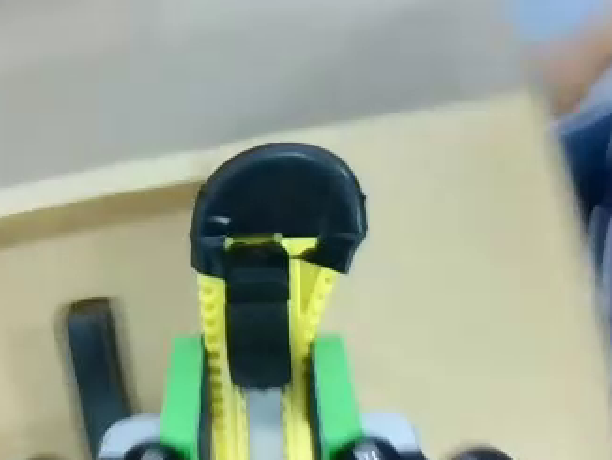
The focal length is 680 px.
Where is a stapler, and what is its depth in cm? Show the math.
Pixel: (94, 368)
Edge pixels: (72, 382), (124, 372)
Apparent size = √((124 - 72)² + (382 - 372)²) = 53 px
Actual size ≈ 3.0 cm
Depth = focal length × actual size / apparent size = 680 × 3.0 / 53 = 38.5 cm
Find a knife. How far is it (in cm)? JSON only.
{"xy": [260, 361], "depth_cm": 13.0}
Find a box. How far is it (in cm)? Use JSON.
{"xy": [23, 216], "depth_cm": 35.8}
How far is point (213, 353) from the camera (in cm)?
13.7
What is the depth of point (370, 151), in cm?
36.7
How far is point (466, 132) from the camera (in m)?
0.38
